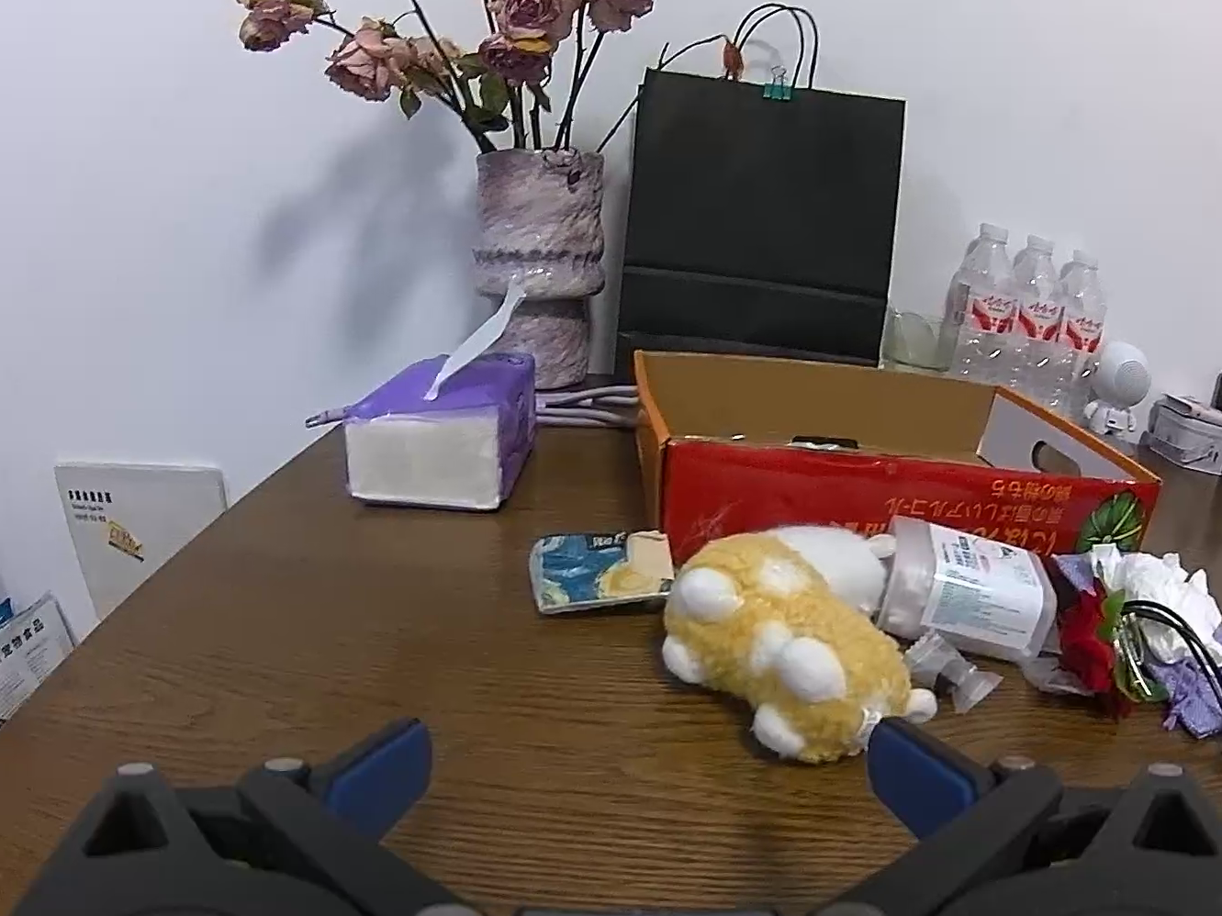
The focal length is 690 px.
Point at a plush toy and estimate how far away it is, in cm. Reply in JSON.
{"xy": [767, 620], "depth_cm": 23.8}
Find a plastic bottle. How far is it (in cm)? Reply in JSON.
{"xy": [981, 289], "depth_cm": 64.9}
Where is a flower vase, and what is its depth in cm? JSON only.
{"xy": [538, 198], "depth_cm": 57.0}
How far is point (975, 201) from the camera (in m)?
0.646
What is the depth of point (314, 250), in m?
0.715
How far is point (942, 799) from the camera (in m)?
0.104
